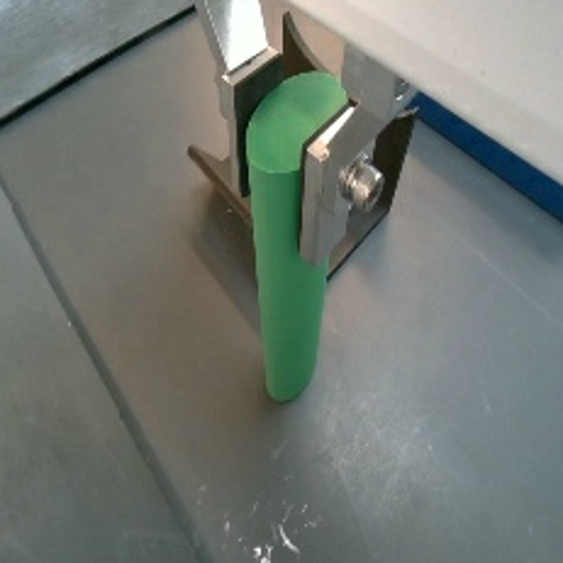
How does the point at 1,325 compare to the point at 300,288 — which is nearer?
the point at 300,288

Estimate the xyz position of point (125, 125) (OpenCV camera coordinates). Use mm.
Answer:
(-145, -109, 346)

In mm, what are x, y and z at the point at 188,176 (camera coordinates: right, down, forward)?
(-79, -67, 321)

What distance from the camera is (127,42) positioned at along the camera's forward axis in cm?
39.1

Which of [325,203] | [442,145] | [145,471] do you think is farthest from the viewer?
[442,145]

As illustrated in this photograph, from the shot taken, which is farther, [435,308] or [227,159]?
[227,159]

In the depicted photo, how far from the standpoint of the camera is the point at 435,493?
0.223m

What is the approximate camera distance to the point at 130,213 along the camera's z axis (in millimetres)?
305

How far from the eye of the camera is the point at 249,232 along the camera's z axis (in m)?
0.298

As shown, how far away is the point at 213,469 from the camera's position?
22.6cm

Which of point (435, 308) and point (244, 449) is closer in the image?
point (244, 449)

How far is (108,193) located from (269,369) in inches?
7.41

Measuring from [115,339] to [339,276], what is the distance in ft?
0.535

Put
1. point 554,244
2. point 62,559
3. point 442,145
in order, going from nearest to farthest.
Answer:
1. point 62,559
2. point 554,244
3. point 442,145

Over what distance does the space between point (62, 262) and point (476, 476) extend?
306 mm

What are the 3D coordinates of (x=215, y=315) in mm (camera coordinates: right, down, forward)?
(-47, 18, 268)

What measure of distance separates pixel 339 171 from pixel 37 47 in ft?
1.229

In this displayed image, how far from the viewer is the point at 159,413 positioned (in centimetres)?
23.9

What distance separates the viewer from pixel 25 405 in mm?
195

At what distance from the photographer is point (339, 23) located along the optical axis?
81 mm

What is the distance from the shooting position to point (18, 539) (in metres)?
0.156

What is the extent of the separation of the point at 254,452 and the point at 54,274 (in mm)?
183

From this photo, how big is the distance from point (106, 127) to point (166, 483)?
9.86 inches
